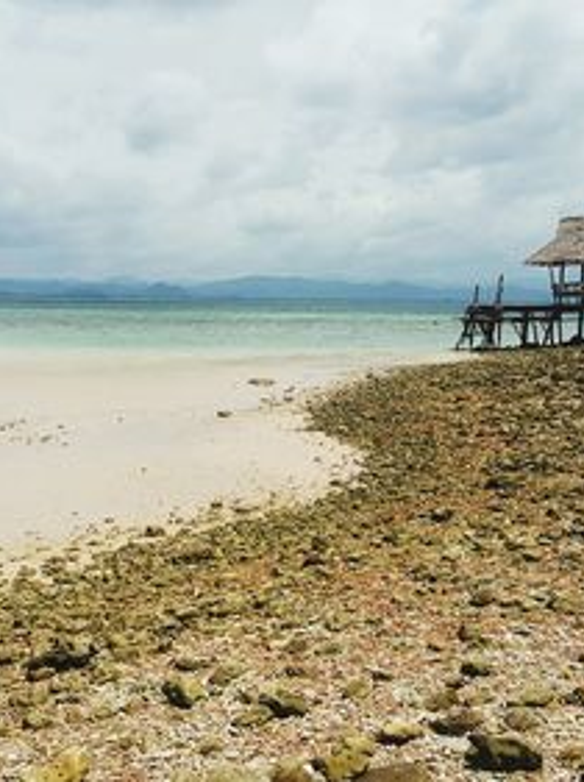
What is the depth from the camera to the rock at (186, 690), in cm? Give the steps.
Opposite edges: (160, 691), (205, 691)
Real size across the line of sight ≈ 33.2 cm
Apparent size = 205 − 160 = 45 px
Focal length ≈ 1060 px
Distance from the camera = focal length × real size ÷ apparent size = 1060 × 33.2 ÷ 45 = 782.0 cm
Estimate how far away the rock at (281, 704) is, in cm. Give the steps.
Opposite edges: (258, 700), (311, 706)
Real size across the line of sight ≈ 37.5 cm
Apparent size = √((311 − 258)² + (706 − 700)²) = 53 px
Distance from the camera = focal length × real size ÷ apparent size = 1060 × 37.5 ÷ 53 = 750.0 cm
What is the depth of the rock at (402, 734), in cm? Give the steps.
Opposite edges: (375, 733), (423, 733)
Real size across the line of sight ≈ 31.6 cm
Apparent size = 423 − 375 = 48 px
Distance from the camera = focal length × real size ÷ apparent size = 1060 × 31.6 ÷ 48 = 697.8 cm
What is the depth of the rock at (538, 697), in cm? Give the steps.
Opposite edges: (515, 695), (557, 695)
Real size across the line of sight ≈ 29.5 cm
Apparent size = 557 − 515 = 42 px
Distance from the camera = focal length × real size ÷ apparent size = 1060 × 29.5 ÷ 42 = 744.5 cm
